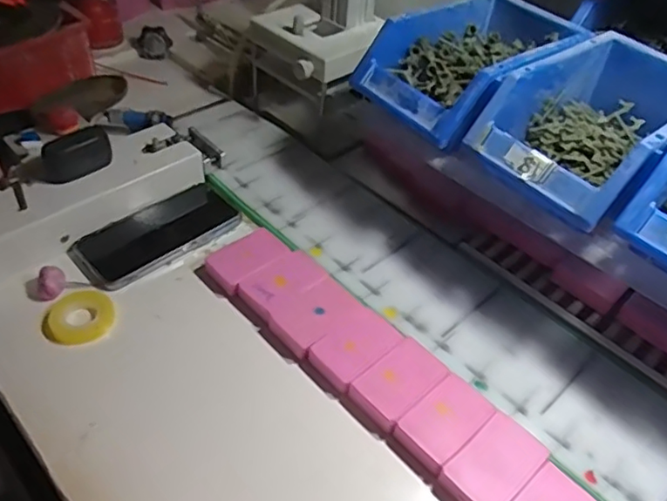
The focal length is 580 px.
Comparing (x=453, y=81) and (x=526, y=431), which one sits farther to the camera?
(x=453, y=81)

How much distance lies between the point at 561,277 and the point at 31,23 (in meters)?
0.64

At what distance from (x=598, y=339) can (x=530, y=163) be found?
0.17 meters

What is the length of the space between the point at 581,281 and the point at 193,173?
384 mm

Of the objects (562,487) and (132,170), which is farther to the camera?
(132,170)

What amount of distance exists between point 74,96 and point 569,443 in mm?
619

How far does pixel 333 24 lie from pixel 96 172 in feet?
0.99

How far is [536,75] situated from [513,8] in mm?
152

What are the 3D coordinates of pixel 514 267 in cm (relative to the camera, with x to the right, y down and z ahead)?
(17.4, 1.7, 55.9)

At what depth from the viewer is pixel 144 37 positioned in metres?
0.78

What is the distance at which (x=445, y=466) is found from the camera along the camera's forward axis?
39.6cm

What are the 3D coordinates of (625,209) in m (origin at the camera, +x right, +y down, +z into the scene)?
(0.197, -0.028, 0.392)

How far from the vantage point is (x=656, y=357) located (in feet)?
1.60

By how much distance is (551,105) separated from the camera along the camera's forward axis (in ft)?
1.60

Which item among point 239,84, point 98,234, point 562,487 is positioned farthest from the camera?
point 239,84

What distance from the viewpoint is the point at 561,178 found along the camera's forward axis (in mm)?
415

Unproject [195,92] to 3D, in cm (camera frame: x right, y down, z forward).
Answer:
(-18.2, -20.9, 76.7)

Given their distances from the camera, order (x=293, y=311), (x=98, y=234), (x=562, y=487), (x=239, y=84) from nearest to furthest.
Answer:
(x=562, y=487), (x=293, y=311), (x=98, y=234), (x=239, y=84)

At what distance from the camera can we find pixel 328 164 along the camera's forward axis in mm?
633

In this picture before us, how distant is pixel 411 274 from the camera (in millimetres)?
529

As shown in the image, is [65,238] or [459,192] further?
[459,192]

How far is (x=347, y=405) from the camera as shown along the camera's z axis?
0.44 metres

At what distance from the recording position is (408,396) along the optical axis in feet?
1.42
